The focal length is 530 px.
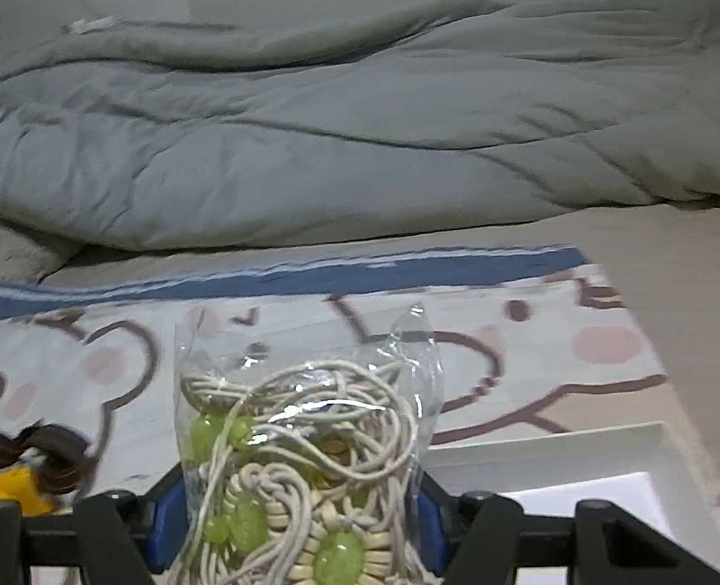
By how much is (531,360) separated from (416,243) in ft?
0.816

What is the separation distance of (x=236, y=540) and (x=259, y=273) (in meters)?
0.501

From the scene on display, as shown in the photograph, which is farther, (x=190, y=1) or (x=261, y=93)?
(x=190, y=1)

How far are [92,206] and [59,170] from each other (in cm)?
7.3

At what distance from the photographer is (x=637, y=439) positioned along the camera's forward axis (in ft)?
1.054

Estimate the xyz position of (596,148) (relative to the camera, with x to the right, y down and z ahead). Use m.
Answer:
(0.324, -0.200, 0.662)

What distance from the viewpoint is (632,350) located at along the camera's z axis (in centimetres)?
42.3

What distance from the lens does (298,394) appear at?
0.128 meters

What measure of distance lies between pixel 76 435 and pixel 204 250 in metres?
0.374

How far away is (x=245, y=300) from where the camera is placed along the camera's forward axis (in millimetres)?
507

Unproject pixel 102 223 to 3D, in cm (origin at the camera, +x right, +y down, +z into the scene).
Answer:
(-33.6, -9.7, 64.5)

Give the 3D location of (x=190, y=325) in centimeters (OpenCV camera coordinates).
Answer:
(-16.0, 3.0, 48.7)

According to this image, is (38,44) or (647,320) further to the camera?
(38,44)

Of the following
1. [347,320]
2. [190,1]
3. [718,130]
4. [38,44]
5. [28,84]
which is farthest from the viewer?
[190,1]

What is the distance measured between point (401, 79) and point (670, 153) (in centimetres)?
40.1

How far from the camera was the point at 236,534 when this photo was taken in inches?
4.23

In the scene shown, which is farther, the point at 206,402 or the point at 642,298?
the point at 642,298

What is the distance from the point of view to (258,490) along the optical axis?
11.3 cm

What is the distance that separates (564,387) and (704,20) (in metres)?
0.943

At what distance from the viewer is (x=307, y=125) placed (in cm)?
68.7

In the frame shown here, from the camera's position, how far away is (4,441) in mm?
335

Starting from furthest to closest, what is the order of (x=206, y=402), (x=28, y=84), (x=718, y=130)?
(x=28, y=84)
(x=718, y=130)
(x=206, y=402)

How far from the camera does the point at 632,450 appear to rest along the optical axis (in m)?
0.326
